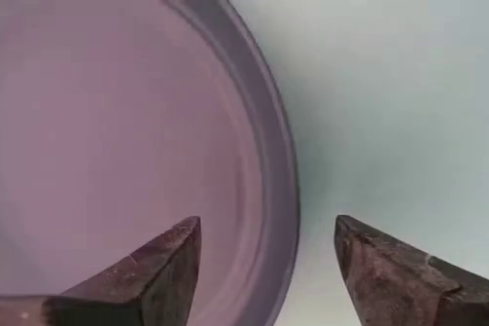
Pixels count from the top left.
To bring the tool in line with the purple plate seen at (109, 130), nudge it left.
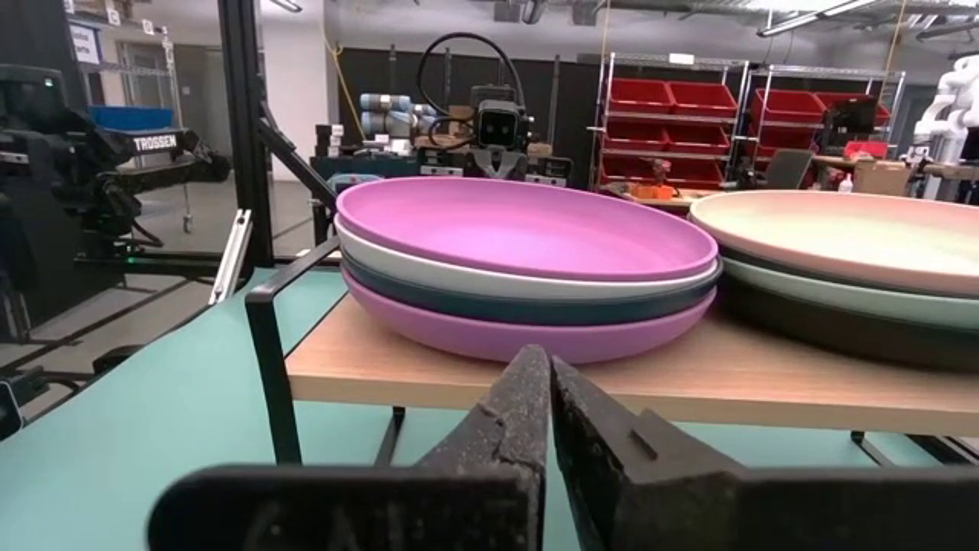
To bring the tool in line with the dark plate seen at (872, 337), nudge it right.
